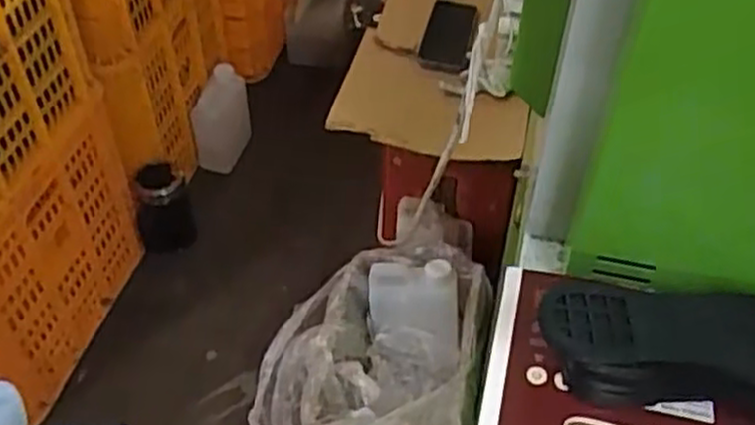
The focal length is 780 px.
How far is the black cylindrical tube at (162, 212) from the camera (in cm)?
143.1
